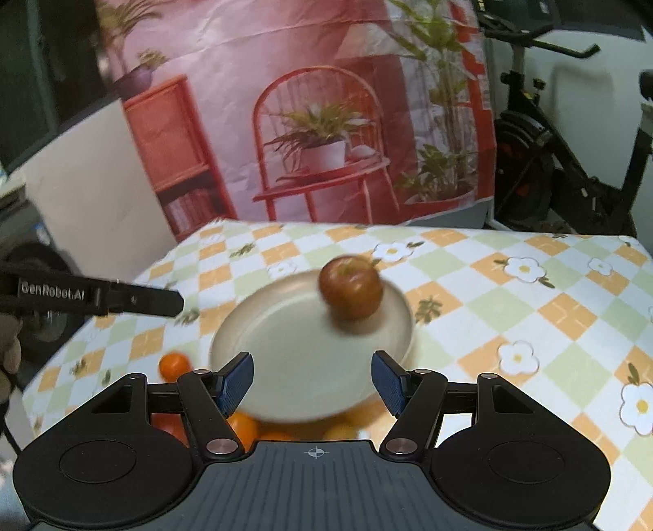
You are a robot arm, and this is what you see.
What is the depth value of the spot at x=541, y=96 (centimeters)? A rough figure will do. -> 75 cm
What is the depth value of the spot at x=317, y=59 (centimeters)? A rough figure will do. -> 71 cm
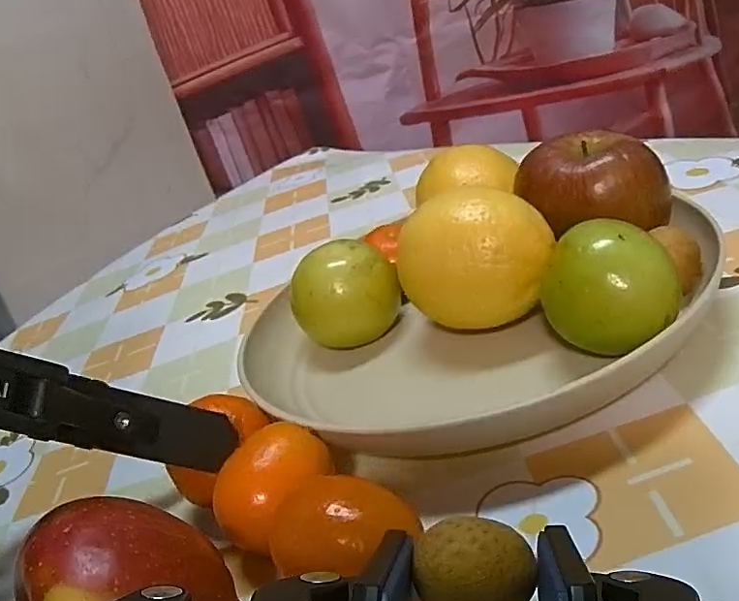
What is the depth value of the spot at x=319, y=347 (centimeters)? A rough figure will do. -> 32 cm
What is the depth value of the spot at x=15, y=399 (centimeters)? A rough figure will do. -> 16 cm
